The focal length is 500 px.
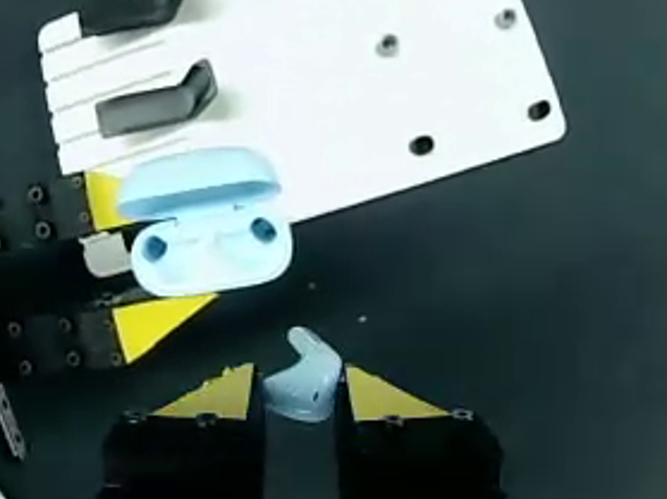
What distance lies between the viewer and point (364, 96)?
0.27 metres

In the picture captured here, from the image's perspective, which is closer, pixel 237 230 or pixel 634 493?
pixel 237 230

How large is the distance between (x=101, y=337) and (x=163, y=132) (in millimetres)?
148

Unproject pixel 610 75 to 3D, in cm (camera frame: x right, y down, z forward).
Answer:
(19.3, -11.3, 29.5)

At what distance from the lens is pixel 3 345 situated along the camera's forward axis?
0.487 feet

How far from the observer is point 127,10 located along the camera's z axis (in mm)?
235

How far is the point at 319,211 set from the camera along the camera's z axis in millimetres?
275

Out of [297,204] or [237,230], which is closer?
[237,230]

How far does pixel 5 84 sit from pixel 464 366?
0.34 metres

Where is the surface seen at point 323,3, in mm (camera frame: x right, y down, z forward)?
(-4, -141, 266)

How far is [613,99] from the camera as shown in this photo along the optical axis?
0.30m

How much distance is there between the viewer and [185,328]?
28.0cm

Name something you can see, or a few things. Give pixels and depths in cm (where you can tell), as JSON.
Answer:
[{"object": "small blue earbud", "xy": [297, 371]}, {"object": "open blue case", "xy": [209, 232], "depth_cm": 14.7}]

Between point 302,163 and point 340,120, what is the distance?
0.105ft

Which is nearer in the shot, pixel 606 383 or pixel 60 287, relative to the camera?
pixel 60 287

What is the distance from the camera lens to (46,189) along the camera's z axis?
0.470ft

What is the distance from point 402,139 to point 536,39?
11.9 centimetres

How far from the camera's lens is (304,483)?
11.64 inches
